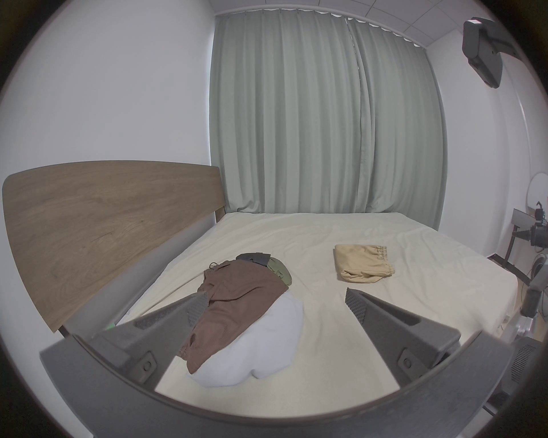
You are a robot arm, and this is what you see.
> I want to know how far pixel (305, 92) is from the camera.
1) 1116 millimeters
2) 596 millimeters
1
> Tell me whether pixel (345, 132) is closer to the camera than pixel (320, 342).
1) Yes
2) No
2
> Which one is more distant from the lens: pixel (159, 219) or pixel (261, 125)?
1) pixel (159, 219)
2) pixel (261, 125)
2
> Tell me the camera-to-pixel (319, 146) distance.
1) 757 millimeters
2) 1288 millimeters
2
